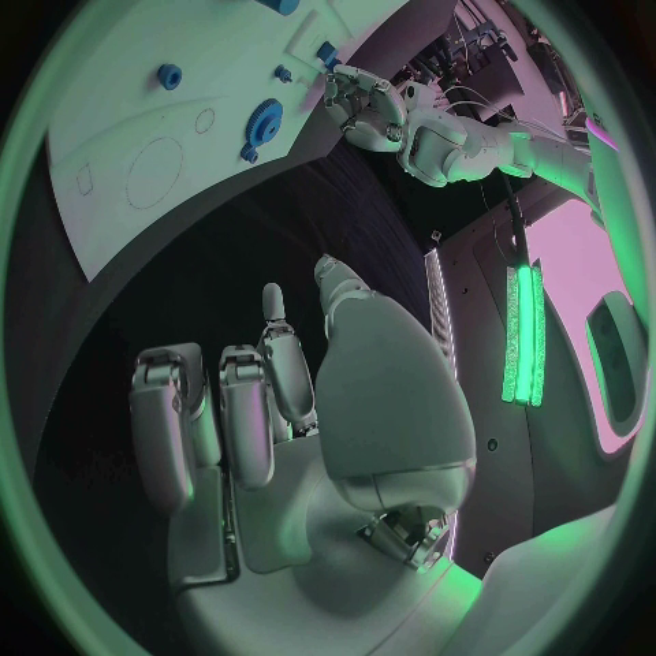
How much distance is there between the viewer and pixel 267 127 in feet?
0.63
